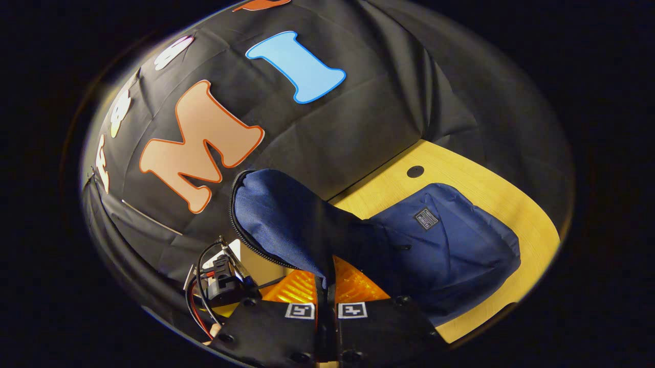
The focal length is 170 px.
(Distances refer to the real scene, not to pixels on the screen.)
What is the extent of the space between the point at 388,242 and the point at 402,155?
36.9cm

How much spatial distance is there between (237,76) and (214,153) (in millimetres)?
239

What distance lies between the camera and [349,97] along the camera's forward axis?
36.8 cm

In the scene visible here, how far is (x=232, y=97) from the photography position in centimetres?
29.9

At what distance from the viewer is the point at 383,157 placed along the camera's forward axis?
49.0 centimetres

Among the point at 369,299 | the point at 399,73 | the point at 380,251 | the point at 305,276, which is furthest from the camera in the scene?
the point at 399,73

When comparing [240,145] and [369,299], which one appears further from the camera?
[240,145]

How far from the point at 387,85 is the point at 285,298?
53.8 cm

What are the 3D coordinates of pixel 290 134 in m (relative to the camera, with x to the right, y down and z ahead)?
(-0.096, -0.154, 0.384)

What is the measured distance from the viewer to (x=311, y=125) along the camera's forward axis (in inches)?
15.27

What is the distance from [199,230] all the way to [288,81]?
0.606 metres

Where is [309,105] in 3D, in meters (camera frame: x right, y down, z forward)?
(-0.047, -0.236, 0.363)

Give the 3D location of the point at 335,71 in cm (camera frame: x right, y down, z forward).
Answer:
(1.9, -34.9, 32.9)

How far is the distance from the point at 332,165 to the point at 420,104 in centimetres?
37.4

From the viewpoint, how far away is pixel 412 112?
0.421 m

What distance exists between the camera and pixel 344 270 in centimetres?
11.0

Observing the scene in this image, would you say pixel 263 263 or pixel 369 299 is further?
pixel 263 263

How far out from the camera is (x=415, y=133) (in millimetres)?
474

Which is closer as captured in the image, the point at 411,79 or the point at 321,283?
the point at 321,283

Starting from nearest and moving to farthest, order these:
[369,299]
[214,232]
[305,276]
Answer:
[369,299], [305,276], [214,232]

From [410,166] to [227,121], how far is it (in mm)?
533

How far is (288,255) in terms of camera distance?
9.8cm

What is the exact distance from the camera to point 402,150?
50.7 centimetres
